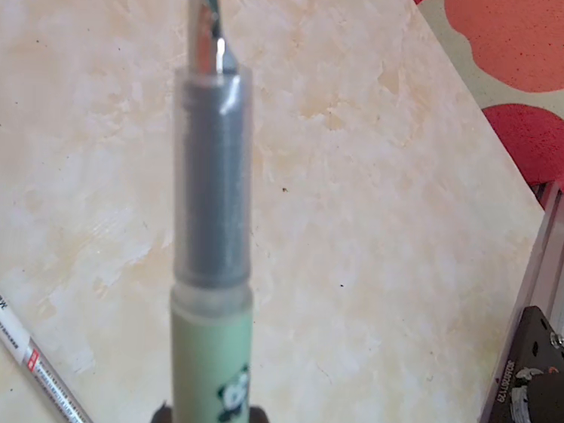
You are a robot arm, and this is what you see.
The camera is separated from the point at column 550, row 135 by 66 centimeters.
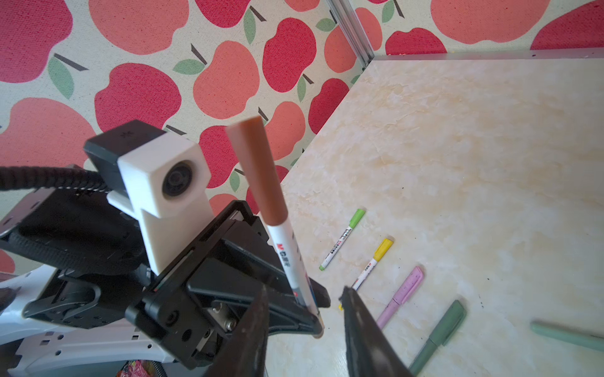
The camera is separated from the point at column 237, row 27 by 51 centimeters.
